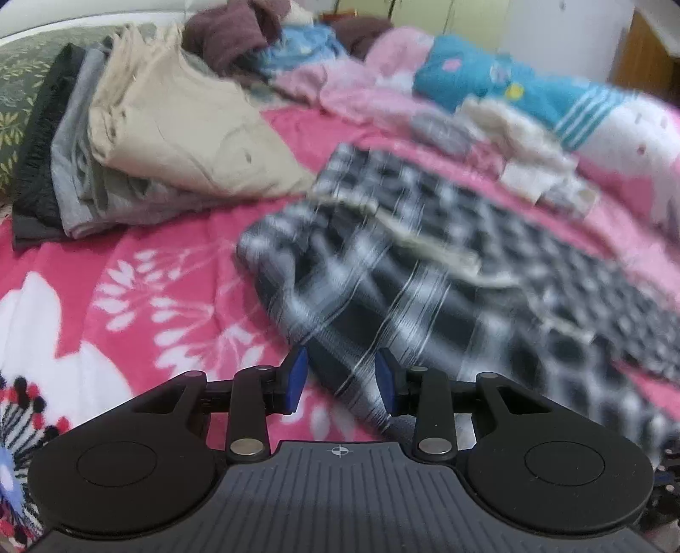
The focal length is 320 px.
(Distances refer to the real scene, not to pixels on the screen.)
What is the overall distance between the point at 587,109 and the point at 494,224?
0.482m

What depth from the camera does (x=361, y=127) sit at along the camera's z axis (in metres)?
0.569

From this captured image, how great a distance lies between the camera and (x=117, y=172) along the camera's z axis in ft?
0.570

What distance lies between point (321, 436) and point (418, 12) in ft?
6.909

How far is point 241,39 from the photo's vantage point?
0.467 metres

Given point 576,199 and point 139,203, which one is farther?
point 576,199

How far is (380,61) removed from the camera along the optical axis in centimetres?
83.3

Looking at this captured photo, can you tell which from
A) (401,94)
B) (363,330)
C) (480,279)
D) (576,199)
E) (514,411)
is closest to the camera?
(514,411)

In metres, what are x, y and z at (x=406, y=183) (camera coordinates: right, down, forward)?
(0.084, -0.125, 0.388)

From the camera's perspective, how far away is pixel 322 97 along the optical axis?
600mm

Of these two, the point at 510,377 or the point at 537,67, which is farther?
the point at 537,67

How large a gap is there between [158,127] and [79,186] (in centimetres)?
7.8

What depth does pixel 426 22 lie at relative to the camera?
1.379 metres

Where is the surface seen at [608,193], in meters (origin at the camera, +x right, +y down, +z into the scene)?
(0.647, -0.213, 0.543)

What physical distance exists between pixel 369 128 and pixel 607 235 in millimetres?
529

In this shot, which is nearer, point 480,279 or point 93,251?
point 93,251

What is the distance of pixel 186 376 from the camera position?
9.2cm

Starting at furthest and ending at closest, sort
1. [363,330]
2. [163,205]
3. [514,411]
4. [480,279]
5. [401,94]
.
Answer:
1. [401,94]
2. [480,279]
3. [163,205]
4. [363,330]
5. [514,411]

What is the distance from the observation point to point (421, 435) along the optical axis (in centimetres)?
6.5

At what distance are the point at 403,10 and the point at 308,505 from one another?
212.8 centimetres

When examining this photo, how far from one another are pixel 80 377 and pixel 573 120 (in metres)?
0.878

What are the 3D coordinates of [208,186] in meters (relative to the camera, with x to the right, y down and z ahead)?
(-0.106, -0.076, 0.233)

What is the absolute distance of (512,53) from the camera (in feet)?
4.757
